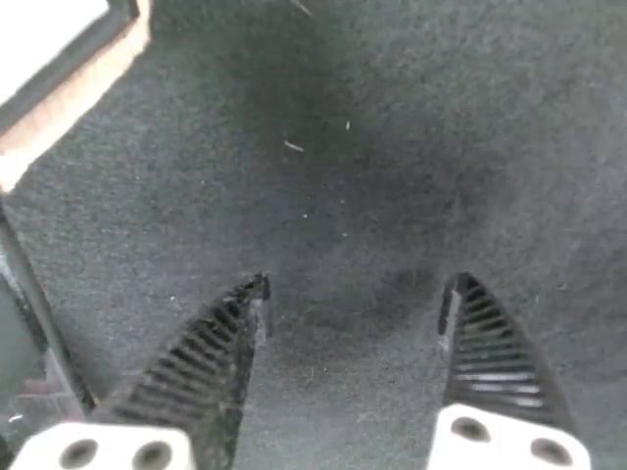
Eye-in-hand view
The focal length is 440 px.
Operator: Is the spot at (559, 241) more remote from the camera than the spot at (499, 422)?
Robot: Yes
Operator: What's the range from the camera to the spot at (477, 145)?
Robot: The distance between the lens and the spot at (477, 145) is 4.4 inches.
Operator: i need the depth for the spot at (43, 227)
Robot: From where the picture was taken, the spot at (43, 227) is about 4.9 inches away.
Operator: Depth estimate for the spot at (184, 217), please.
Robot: The estimated depth of the spot at (184, 217) from the camera is 4.8 inches.
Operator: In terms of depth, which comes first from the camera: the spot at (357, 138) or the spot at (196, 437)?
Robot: Between the spot at (357, 138) and the spot at (196, 437), the one closer to the camera is the spot at (196, 437).
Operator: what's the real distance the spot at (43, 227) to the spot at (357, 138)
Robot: Taking depth into account, the spot at (43, 227) and the spot at (357, 138) are 3.6 inches apart.
